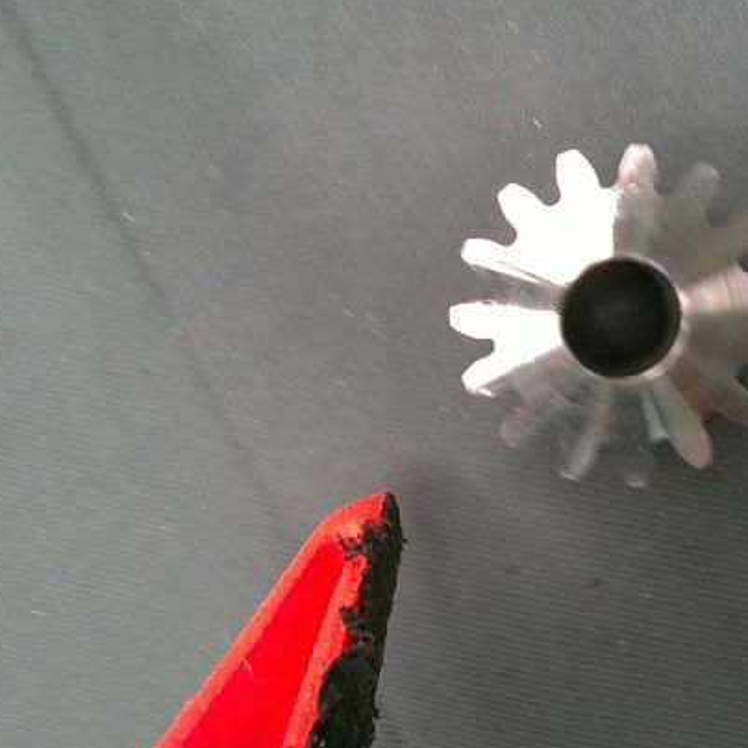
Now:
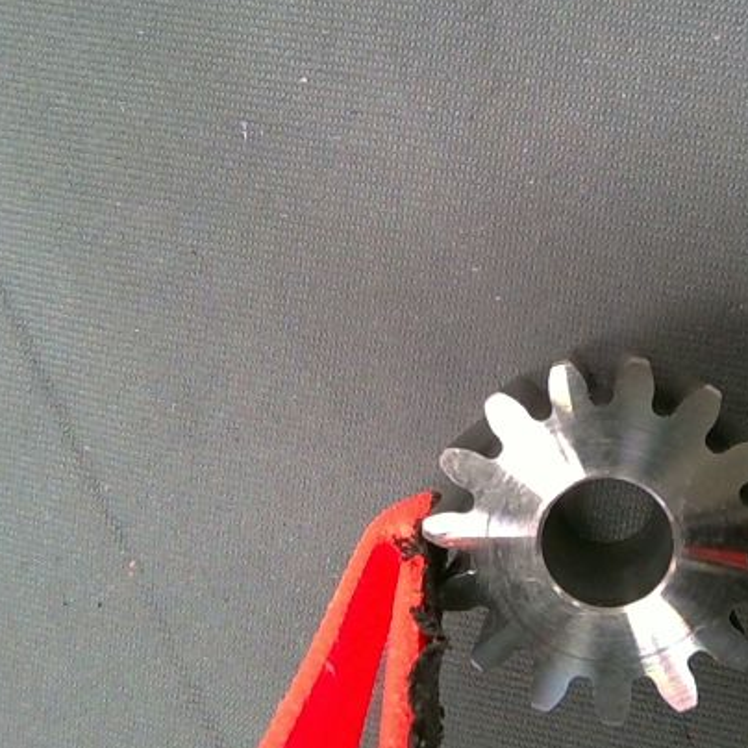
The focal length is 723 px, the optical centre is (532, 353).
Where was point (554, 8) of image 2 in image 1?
out of view
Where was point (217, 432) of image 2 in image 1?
[260, 193]
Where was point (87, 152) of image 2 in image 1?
out of view
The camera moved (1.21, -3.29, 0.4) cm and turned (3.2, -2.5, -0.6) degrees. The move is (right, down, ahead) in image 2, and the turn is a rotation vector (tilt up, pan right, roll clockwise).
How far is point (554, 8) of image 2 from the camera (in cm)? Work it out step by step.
Same point in image 1: out of view, so can't triangulate
Depth by eye ≈ 10.7 cm
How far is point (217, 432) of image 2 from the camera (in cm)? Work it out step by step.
Same point in image 1: (260, 193)
Lens distortion: small
With the camera's turn undone = (260, 193) rotated by (-3.2, 2.5, 0.6) degrees = (300, 234)
Parallax in y = 234 − 432 = -198 px
Pixels from centre = 234 − 353 = -119 px
Depth = (focal length × move down − pixels from centre × move ahead) ÷ parallax = (723 × (-3.29) − (-119) × 0.4) ÷ (-198) = (-2378.67 − (-47.6)) ÷ (-198) = -2331.07 ÷ (-198) = 11.8 cm
